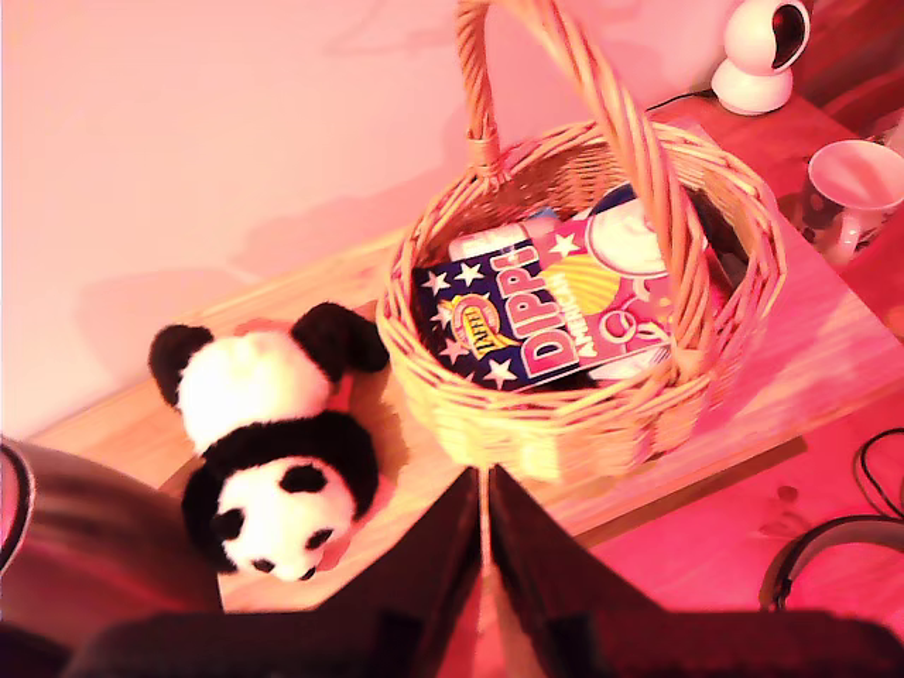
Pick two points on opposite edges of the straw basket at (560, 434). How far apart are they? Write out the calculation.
Real size: about 19.0 cm
Edge pixels: (425, 209), (771, 302)
Apparent size = sqrt((771 - 425)^2 + (302 - 209)^2) = 358 px
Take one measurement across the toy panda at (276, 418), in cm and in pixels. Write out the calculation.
Real size: about 15.0 cm
Edge pixels: (264, 330), (300, 577)
Apparent size = sqrt((300 - 264)^2 + (577 - 330)^2) = 250 px
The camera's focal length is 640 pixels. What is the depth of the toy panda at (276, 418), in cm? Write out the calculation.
Depth = focal length * real size / apparent size = 640 * 15.0 / 250 = 38.4 cm
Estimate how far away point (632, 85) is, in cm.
70.9
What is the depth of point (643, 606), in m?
0.08
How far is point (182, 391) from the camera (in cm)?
39.5
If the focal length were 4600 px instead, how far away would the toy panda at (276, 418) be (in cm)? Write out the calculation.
Depth = focal length * real size / apparent size = 4600 * 15.0 / 250 = 276.0 cm
